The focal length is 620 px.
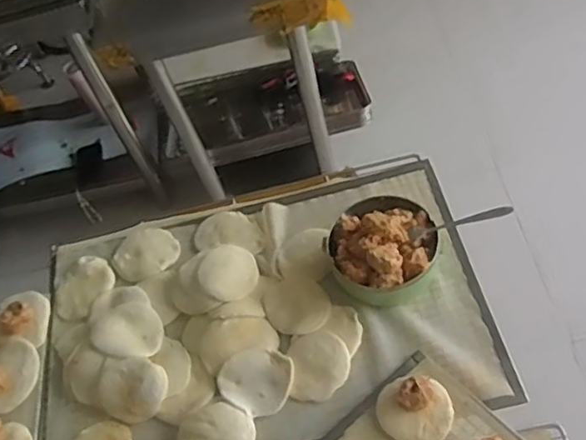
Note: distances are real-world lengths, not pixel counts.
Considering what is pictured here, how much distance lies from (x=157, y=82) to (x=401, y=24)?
108.2cm

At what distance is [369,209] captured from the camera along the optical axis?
2.840ft

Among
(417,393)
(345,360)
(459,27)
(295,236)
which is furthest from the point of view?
(459,27)

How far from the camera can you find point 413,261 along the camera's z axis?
2.569 feet

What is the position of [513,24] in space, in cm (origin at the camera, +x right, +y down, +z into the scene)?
(78.2, -68.1, 227.9)

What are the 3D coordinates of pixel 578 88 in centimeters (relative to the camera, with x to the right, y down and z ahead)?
(96.0, -43.2, 212.2)

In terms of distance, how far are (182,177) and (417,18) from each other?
103.1 cm

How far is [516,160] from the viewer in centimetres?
207.3

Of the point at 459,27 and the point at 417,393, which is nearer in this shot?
the point at 417,393

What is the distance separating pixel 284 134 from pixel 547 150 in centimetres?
93.1

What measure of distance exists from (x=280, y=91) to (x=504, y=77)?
848 mm

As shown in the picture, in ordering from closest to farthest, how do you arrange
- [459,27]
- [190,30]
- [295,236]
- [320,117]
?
1. [295,236]
2. [190,30]
3. [320,117]
4. [459,27]

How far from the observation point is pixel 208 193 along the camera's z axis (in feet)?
5.837

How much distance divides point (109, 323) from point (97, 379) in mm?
89

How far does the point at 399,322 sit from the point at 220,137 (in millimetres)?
1482

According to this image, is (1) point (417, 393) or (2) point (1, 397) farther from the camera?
(2) point (1, 397)

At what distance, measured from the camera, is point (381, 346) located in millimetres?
788

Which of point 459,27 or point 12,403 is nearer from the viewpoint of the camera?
point 12,403

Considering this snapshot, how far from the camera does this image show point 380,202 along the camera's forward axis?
866 millimetres

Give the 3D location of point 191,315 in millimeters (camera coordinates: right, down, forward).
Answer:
(-142, 135, 866)

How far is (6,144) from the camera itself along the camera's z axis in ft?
7.060

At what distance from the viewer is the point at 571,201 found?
1.818 metres

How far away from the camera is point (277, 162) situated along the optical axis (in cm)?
178.1
